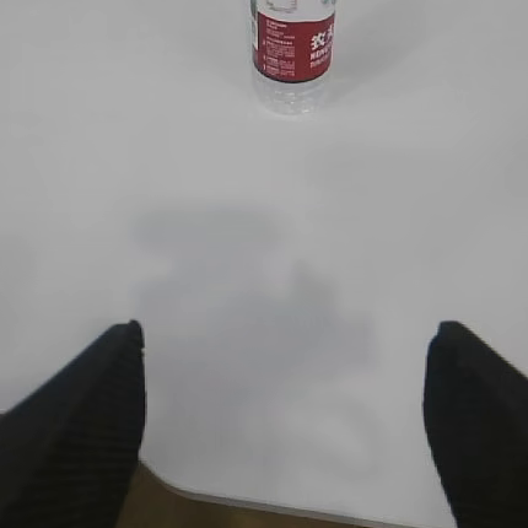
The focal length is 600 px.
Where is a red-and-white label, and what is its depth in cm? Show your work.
Position in the image: (294, 5)
Edges: (251, 19), (333, 24)
Apparent size = √((333 - 251)² + (24 - 19)²) = 82 px
Actual size ≈ 6.0 cm
Distance from the camera = focal length · actual size / apparent size = 600 · 6.0 / 82 = 43.9 cm
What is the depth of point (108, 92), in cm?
50.7
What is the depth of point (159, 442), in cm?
33.4
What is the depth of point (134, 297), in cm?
38.8
